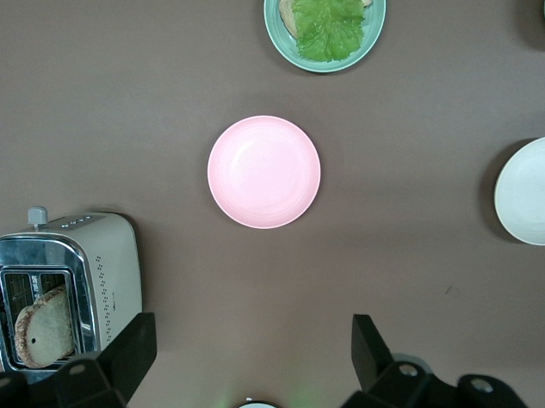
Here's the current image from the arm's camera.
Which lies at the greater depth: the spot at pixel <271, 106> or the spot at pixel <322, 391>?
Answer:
It's the spot at pixel <322, 391>.
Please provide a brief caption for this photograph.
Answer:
Toaster and plates seen from above
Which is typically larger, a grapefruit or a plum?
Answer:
A grapefruit is typically larger than a plum.
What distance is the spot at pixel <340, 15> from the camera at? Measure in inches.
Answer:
The spot at pixel <340, 15> sits about 21.1in away.
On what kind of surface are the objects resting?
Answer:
The objects are resting on a plain, flat, greyish-brown surface.
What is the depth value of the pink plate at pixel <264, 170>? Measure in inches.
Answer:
Depth: 24.0in.
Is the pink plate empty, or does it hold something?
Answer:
The pink plate is empty.
